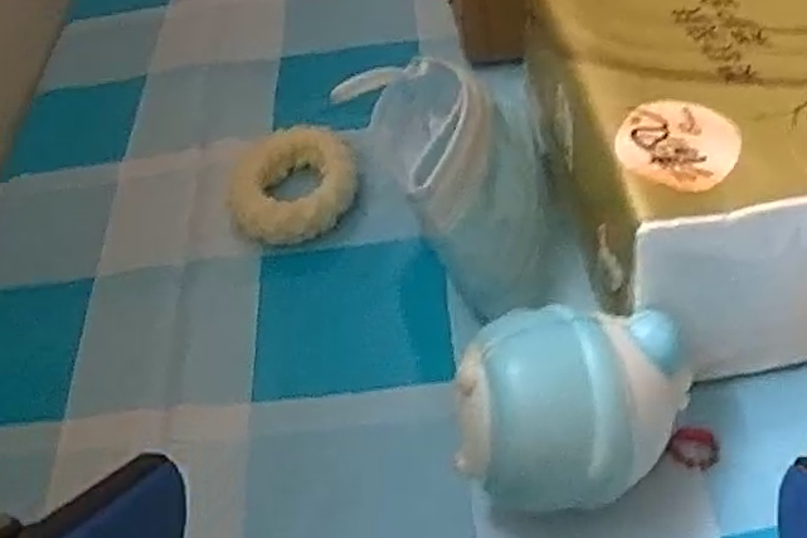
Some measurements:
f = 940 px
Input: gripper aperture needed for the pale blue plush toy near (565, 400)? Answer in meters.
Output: About 0.048 m across.
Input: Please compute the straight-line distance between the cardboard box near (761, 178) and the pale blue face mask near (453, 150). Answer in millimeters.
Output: They're about 74 mm apart.
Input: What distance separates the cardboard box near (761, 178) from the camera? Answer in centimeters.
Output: About 20.5 cm from the camera.
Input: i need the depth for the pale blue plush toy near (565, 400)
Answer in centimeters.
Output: 18.7 cm or so.
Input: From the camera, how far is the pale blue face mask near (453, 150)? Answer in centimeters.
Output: Maybe 22.9 cm.
